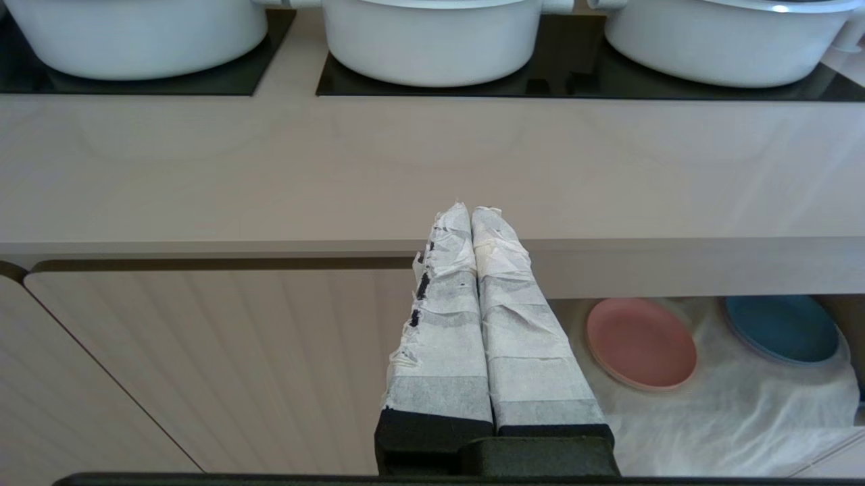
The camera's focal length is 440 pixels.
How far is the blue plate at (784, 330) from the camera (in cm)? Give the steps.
True span ≈ 18.8 cm
Opposite edges: (734, 330), (836, 330)
Span in pixels = 836 - 734 = 102 px
Distance from the camera = focal length · true span / span in pixels = 440 · 18.8 / 102 = 81.1 cm
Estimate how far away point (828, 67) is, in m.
0.701
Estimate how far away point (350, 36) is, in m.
0.585
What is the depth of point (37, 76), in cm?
59.0
